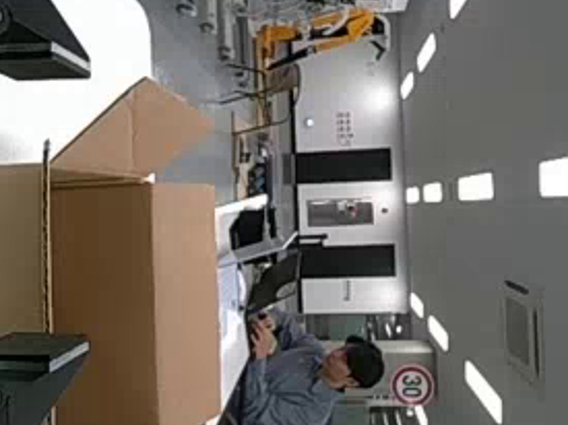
Taking depth into account, the point at (535, 277) and the point at (513, 17) are 2.32 metres apart.
The point at (319, 141) lies at roughly 7.89 metres from the camera.
From where the picture was taken, the point at (52, 114) is about 0.43 metres away.
Between the point at (139, 306) and the point at (517, 9), the one that lies farther from the camera is the point at (517, 9).
Measured from the camera, the farther of the point at (535, 277) and the point at (379, 180) is the point at (379, 180).
The estimated distance from the point at (319, 141) to the point at (379, 180) is 1.27 metres.
From the lens, the point at (513, 17) is about 3.95 metres away.
